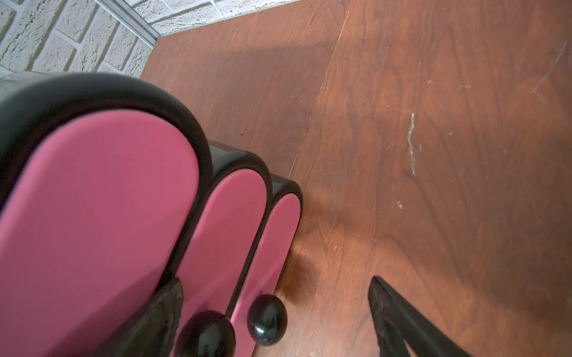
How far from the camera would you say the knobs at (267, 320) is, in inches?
5.4 in
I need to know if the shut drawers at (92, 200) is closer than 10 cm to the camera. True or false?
True
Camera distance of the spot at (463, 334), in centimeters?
12.1 cm
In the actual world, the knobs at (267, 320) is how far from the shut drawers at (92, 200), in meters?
0.126 m
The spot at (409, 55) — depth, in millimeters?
185 mm
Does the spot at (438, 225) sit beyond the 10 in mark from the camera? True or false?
False
